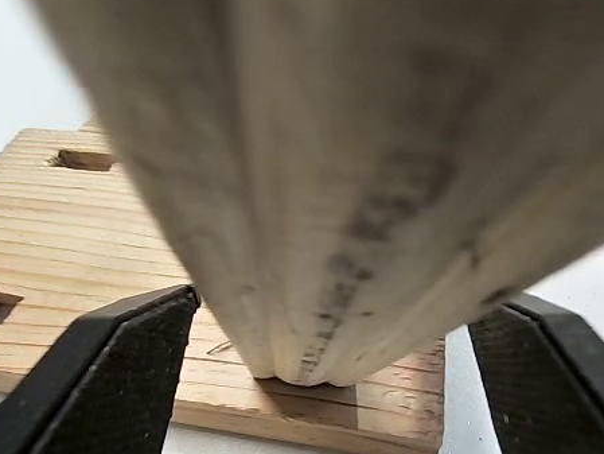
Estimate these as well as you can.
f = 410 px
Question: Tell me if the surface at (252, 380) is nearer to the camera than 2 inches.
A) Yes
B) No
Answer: B) No

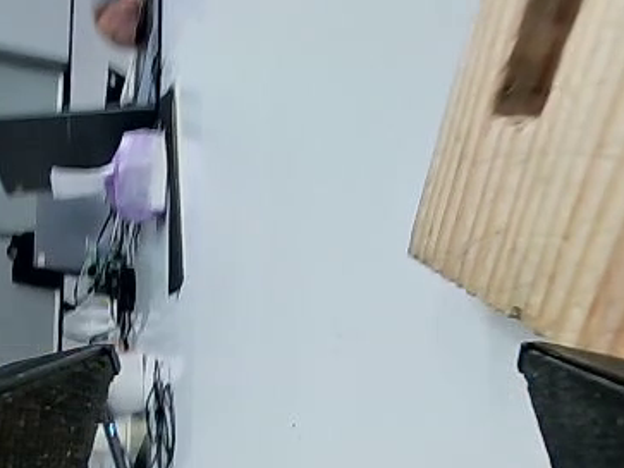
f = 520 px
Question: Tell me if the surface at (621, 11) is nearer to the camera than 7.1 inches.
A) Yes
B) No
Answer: A) Yes

